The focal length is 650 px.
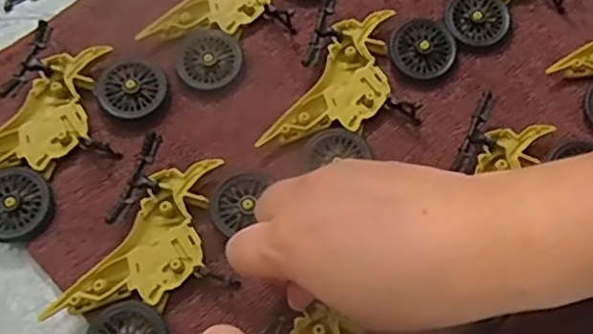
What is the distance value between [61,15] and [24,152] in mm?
91

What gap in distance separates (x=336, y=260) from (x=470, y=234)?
0.161 feet

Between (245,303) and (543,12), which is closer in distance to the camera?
(245,303)

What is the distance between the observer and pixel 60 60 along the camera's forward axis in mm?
360

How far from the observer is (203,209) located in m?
0.326

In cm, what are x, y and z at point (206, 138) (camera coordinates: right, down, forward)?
(-4.8, -1.5, 34.9)

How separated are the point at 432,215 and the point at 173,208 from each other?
0.145 metres

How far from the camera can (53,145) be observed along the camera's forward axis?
34.6 centimetres

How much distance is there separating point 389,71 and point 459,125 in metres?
0.048

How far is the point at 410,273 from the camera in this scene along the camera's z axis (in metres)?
0.227

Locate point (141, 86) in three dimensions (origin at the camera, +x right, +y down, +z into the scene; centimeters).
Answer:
(-8.4, -4.4, 35.5)

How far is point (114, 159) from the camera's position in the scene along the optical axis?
34.7cm

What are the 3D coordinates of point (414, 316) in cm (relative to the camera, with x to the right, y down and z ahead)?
(4.2, 5.3, 22.9)

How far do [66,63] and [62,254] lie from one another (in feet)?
0.349

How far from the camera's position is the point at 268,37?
37.2 cm

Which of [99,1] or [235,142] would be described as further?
[99,1]

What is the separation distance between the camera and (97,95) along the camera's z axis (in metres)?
0.354

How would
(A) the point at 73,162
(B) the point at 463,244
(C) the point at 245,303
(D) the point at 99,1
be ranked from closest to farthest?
(B) the point at 463,244 < (C) the point at 245,303 < (A) the point at 73,162 < (D) the point at 99,1

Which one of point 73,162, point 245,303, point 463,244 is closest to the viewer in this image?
point 463,244

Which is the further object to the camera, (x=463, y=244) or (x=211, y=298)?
(x=211, y=298)

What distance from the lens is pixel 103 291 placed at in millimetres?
312

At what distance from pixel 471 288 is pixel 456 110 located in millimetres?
149

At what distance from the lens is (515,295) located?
22.0cm
